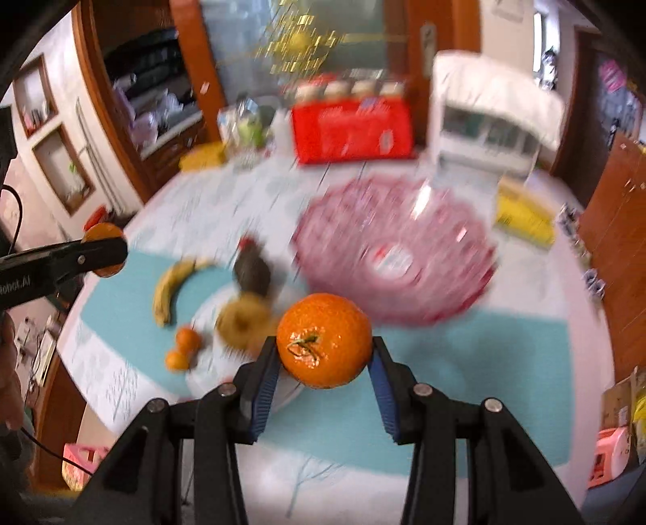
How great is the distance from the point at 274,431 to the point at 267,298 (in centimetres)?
18.7

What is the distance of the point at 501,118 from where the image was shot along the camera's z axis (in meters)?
0.33

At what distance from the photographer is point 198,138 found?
1472 mm

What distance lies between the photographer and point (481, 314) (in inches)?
11.52

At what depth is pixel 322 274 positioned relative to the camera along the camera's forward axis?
0.30 metres

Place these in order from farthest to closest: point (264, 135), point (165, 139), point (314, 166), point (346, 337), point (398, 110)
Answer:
point (165, 139)
point (264, 135)
point (314, 166)
point (398, 110)
point (346, 337)

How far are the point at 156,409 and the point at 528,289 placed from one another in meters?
0.46

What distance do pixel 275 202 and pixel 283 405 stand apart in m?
0.39

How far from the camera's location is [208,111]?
2.213ft

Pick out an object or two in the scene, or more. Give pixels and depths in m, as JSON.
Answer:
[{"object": "teal mat", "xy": [485, 364], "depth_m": 0.252}]

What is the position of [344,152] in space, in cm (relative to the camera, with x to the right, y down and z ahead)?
(4.7, -29.1, 52.1)

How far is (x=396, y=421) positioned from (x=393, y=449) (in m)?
0.21

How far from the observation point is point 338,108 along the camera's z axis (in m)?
0.46

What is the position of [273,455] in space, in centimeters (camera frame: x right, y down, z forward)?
(-5.7, 20.1, 22.2)

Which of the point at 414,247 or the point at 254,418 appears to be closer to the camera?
the point at 254,418

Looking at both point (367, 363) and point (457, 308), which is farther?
point (457, 308)

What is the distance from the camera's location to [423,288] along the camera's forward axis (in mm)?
324

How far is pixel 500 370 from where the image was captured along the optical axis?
9.51 inches
